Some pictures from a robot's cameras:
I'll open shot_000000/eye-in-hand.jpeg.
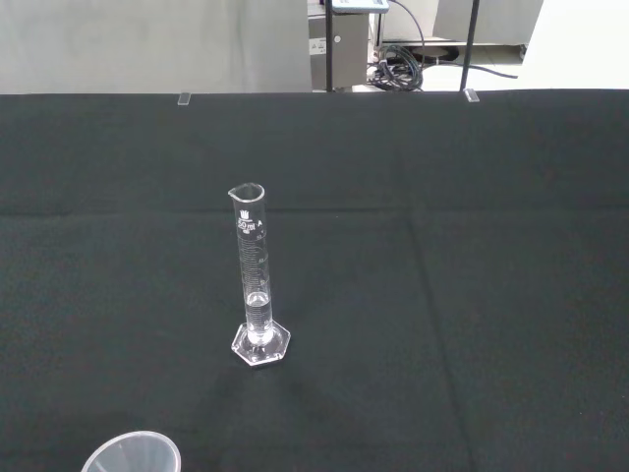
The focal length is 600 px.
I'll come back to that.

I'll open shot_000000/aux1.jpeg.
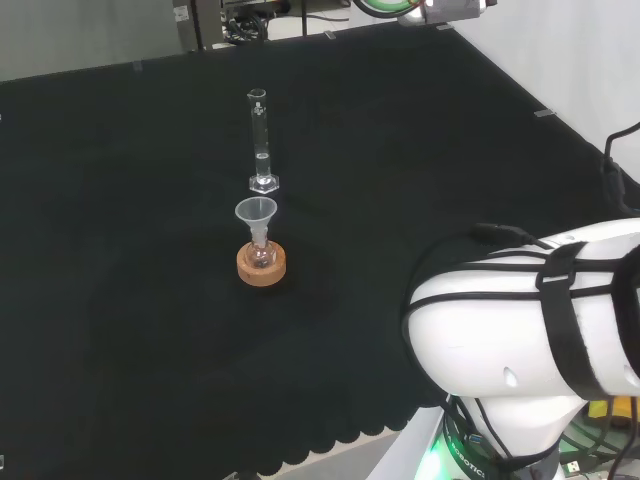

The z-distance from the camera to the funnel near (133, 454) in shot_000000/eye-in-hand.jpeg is 44 cm.
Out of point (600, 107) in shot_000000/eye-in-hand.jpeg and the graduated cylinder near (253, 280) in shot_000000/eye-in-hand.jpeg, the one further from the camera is point (600, 107) in shot_000000/eye-in-hand.jpeg.
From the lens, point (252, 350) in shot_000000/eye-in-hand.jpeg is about 62 cm away.
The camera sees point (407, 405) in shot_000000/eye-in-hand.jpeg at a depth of 58 cm.
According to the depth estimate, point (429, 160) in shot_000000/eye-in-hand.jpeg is 90 cm from the camera.
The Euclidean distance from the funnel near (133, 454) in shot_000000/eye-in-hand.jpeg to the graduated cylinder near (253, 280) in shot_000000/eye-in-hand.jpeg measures 18 cm.
